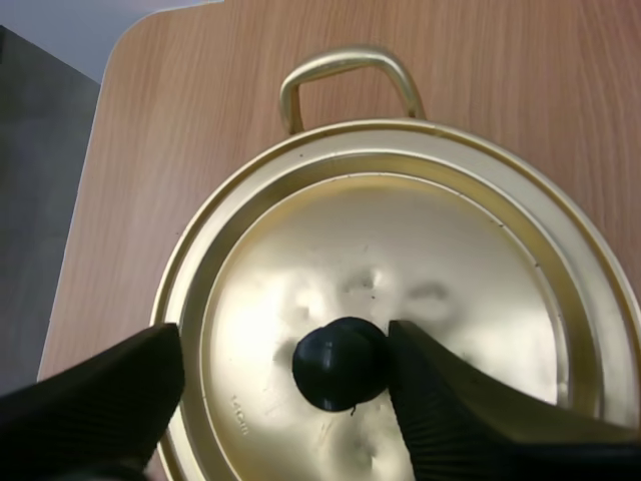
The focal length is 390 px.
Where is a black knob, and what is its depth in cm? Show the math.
Pixel: (342, 360)
Opposite edges: (296, 384), (386, 345)
Span in pixels = √((386 - 296)² + (384 - 345)²) = 98 px
True span ≈ 2.8 cm
Distance from the camera = focal length · true span / span in pixels = 390 · 2.8 / 98 = 11.1 cm
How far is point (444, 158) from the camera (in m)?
0.126
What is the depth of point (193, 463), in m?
0.137
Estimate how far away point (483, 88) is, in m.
0.191
